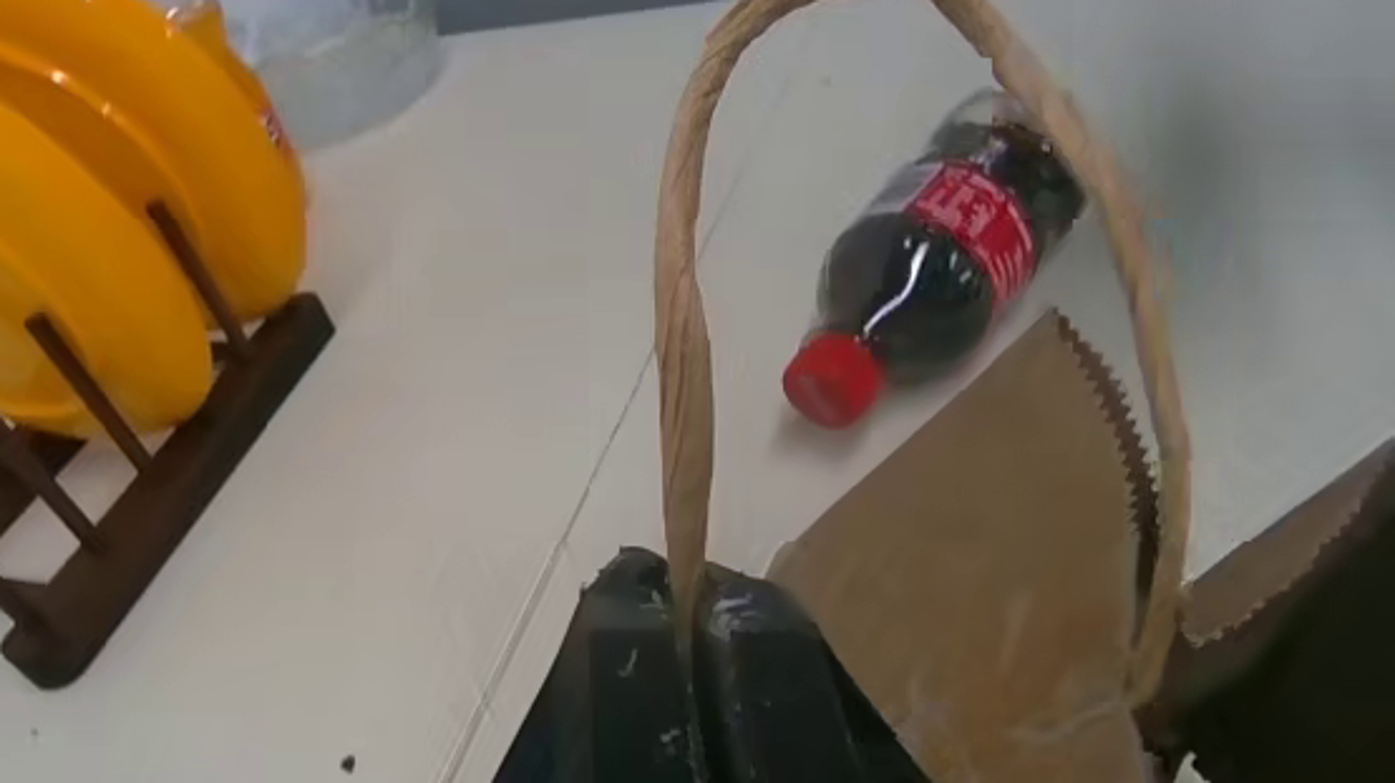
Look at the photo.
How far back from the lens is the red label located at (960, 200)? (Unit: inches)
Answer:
12.6 in.
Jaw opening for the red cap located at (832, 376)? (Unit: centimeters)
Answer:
3.0 cm.
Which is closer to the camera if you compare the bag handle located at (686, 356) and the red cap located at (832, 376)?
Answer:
The bag handle.
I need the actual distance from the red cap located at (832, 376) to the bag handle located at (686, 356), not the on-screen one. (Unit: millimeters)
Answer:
237 mm.
